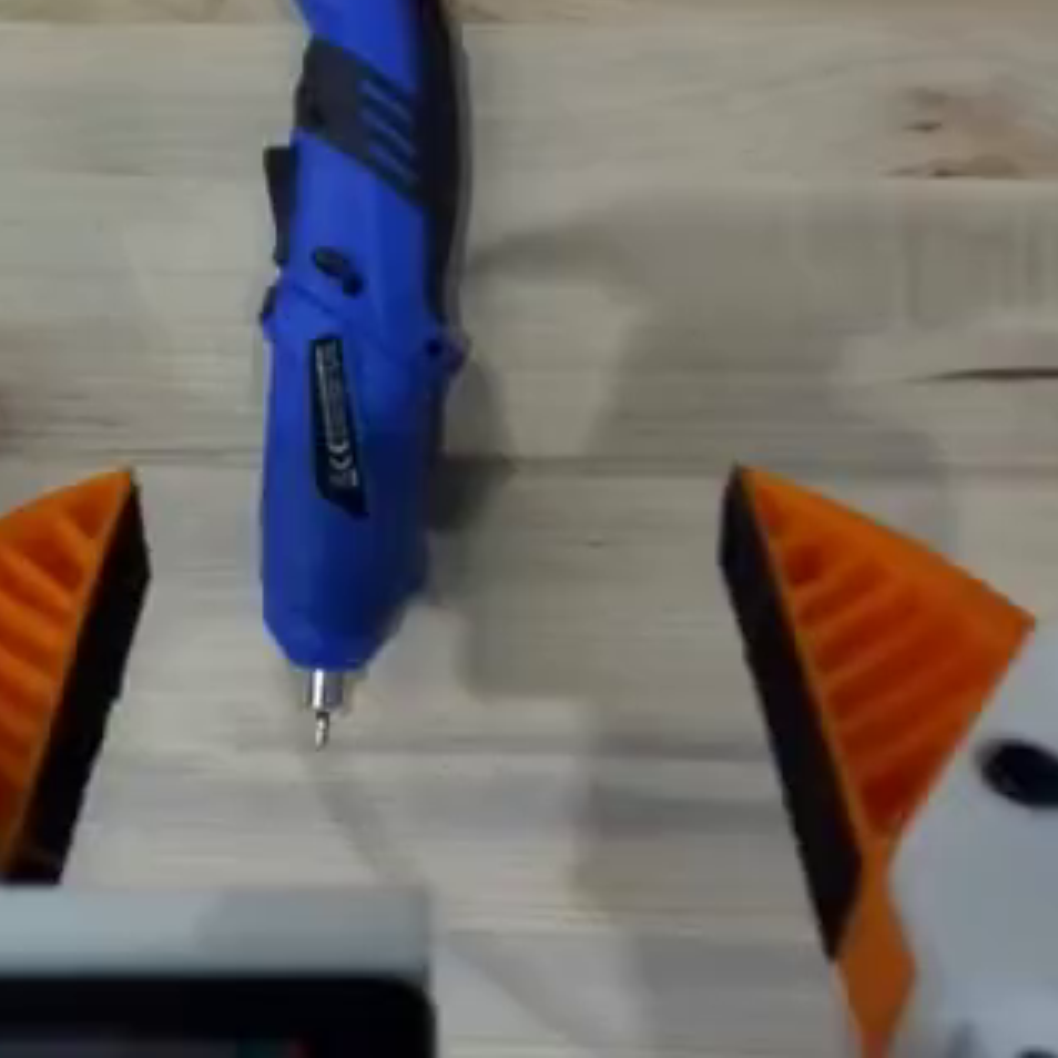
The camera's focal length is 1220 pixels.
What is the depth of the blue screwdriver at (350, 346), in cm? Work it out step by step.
Physical span: about 5.6 cm
Edge pixels: (267, 345), (463, 348)
Span in pixels = sqrt((463 - 267)^2 + (348 - 345)^2) = 196 px
Depth = focal length * physical span / span in pixels = 1220 * 5.6 / 196 = 34.9 cm
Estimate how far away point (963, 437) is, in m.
0.367
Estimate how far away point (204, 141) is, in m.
0.375
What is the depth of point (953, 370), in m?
0.366
